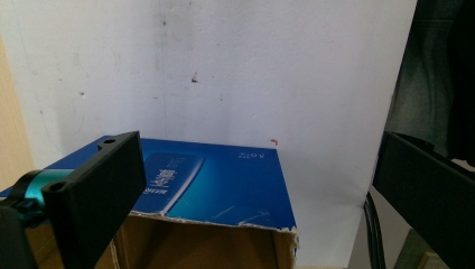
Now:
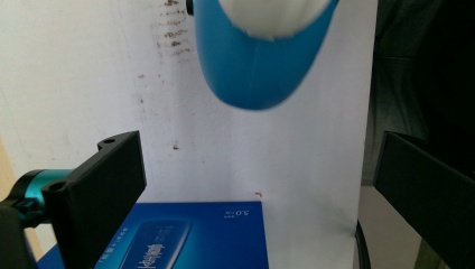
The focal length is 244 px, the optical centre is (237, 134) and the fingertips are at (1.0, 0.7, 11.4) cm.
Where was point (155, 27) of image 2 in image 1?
out of view
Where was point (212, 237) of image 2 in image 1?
[227, 170]
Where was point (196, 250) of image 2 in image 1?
[209, 180]
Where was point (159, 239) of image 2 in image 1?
[171, 166]
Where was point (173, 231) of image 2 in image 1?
[185, 161]
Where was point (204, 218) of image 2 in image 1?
[217, 155]
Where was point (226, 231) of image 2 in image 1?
[242, 167]
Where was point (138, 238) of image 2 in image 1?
[149, 163]
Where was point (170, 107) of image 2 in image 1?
[194, 33]
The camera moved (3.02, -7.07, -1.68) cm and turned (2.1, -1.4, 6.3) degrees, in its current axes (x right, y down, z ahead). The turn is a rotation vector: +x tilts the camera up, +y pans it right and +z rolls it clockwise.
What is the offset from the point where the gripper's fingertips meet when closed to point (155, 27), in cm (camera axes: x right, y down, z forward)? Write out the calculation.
Same point in image 1: out of view, so can't triangulate
Depth by eye: about 29.2 cm
Right of the camera: about -10.0 cm
Down from the camera: about -12.9 cm
Offset = (right, down, depth) - fingertips = (-10.0, -12.9, 29.2) - (1.0, 0.7, 11.4) = (-11.0, -13.6, 17.8) cm
Between the fingers? no
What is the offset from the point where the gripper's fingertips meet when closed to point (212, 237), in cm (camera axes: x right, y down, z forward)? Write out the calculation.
Same point in image 1: (227, 170)
Lens distortion: small
Without the rotation = (227, 170) rotated by (-2.1, 1.4, -6.3) degrees = (237, 180)
Disparity in y = 180 - 237 = -57 px
Pixels from centre = 180 - 134 = 46 px
Depth = (focal length * move down - pixels from centre * move ahead) / disparity = (244 * (-7.07) - 46 * (-1.68)) / (-57) = (-1725.08 - (-77.28)) / (-57) = -1647.8 / (-57) = 28.9 cm
Right of the camera = (x - centre x) * depth / focal length = (212 - 237) * 28.9 / 244 = -3.0 cm
Down from the camera = (y - centre y) * depth / focal length = (237 - 134) * 28.9 / 244 = 12.2 cm
Offset = (right, down, depth) - fingertips = (-3.0, 12.2, 28.9) - (1.0, 0.7, 11.4) = (-4.0, 11.5, 17.5) cm
Between the fingers? no
